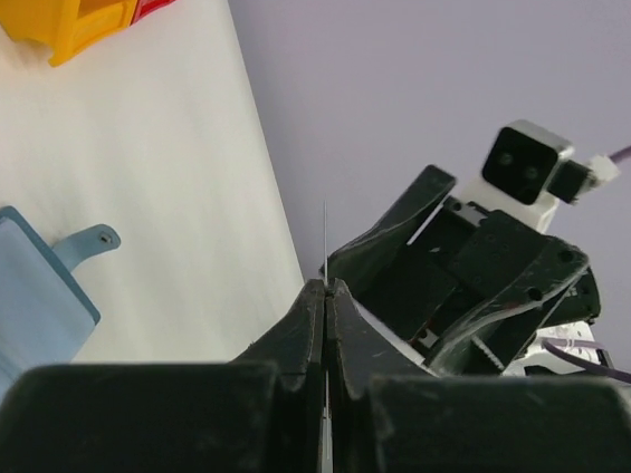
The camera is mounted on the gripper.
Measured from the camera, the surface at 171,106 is 0.511 metres away.
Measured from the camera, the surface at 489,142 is 0.758 metres away.
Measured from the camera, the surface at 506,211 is 0.275 metres away.
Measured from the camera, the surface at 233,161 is 0.645 metres away.
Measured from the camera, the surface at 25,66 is 0.324 metres away.
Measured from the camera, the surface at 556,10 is 0.705 metres away.
